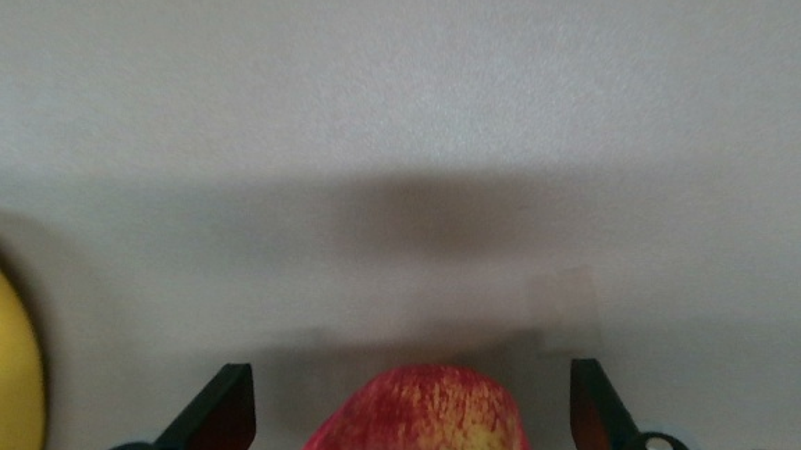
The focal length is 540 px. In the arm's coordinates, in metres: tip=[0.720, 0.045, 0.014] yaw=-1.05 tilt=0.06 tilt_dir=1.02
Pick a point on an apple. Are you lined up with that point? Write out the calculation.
Apple: pixel (416, 434)
Spot straight below the gripper: (415, 373)
Gap right in the image ≈ 0.003 m
Gap up in the image ≈ -0.006 m
Image right, in the arm's axes = (cos(yaw), sin(yaw)) = (cos(-1.05), sin(-1.05)) = (0.498, -0.867)
Image up, in the arm's axes = (-sin(yaw), cos(yaw)) = (0.867, 0.498)
Move = gap right × image right + gap up × image up = 0.003 × (0.498, -0.867) + (-0.006) × (0.867, 0.498) = (-0.004, -0.006) m
New position = tip + move = (0.720, 0.045) + (-0.004, -0.006) = (0.716, 0.039) m
Length of the move = √((-0.004)² + (-0.006)²) = 0.007 m
Lined up (within 0.02 m)? 0.007 < 0.02, so yes
